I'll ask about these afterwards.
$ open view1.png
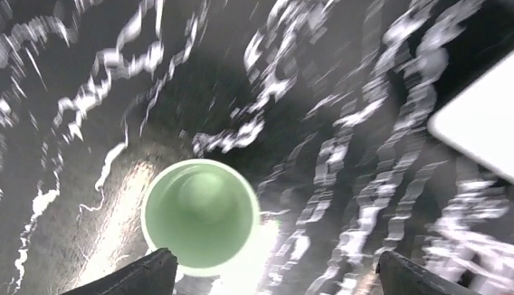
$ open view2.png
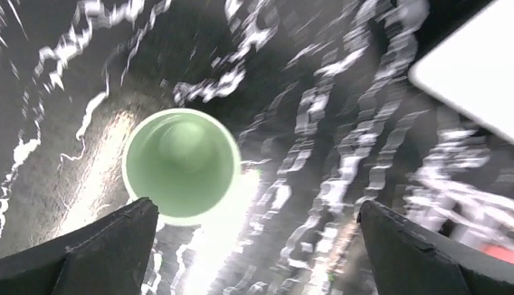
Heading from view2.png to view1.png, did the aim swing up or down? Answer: up
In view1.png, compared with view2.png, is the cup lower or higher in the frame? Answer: lower
